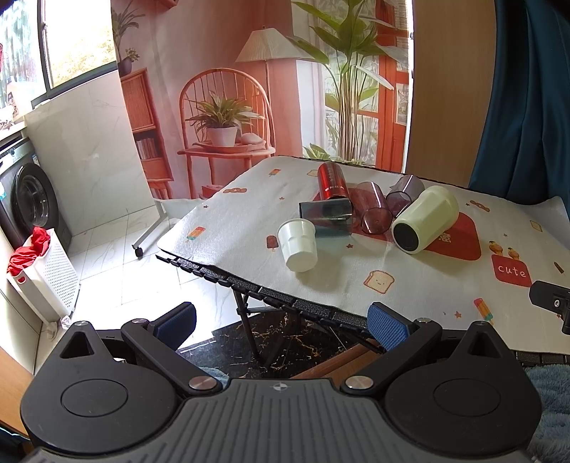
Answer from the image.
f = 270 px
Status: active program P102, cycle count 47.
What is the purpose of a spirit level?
A spirit level is used to check whether a surface is horizontal or vertical.

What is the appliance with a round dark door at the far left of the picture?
A washing machine

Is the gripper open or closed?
The gripper is open.

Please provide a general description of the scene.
The view shows a room with pink walls, where a pale table with a reddish pattern holds several cylindrical and cup-like objects. Behind the table are potted plants, a lamp, a red chair and a dark blue curtain. A laundry area with an appliance and a white basket is visible on the left.

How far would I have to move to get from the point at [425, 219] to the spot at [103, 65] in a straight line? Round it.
174 cm

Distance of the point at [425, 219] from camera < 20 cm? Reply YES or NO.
NO

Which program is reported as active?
The active program is P102.

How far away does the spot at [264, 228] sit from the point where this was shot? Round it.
51 cm

